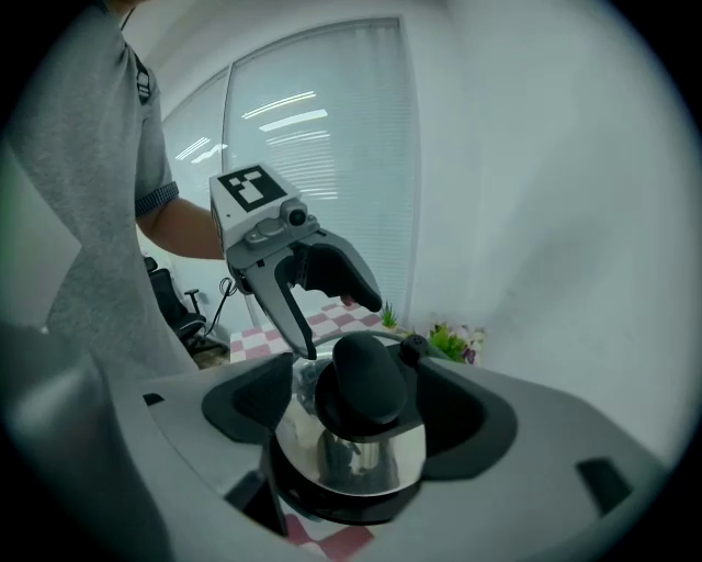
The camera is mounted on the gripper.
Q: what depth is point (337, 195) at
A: 70.8 cm
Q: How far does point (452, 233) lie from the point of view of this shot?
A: 64.3 cm
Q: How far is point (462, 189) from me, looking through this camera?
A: 56.8 cm
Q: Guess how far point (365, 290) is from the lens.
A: 16.0 cm
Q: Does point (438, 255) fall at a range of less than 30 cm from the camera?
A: no
